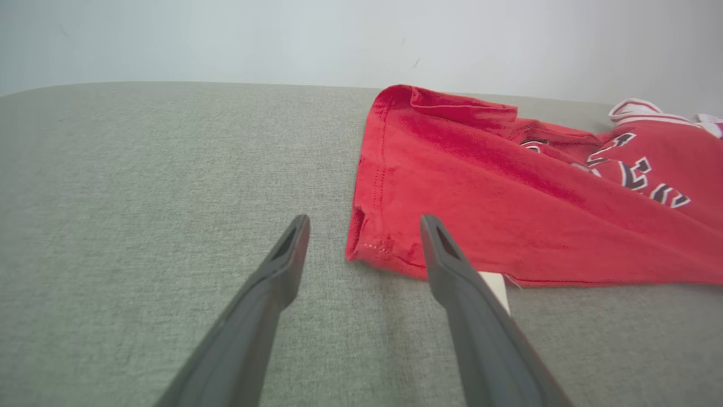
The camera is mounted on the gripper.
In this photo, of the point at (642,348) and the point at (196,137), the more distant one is the point at (196,137).
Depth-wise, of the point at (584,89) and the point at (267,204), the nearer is the point at (267,204).
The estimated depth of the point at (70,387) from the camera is 103 millimetres.
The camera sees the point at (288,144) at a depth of 226 millimetres.
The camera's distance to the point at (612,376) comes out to 131 millimetres.
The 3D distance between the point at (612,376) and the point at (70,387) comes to 249 millimetres.
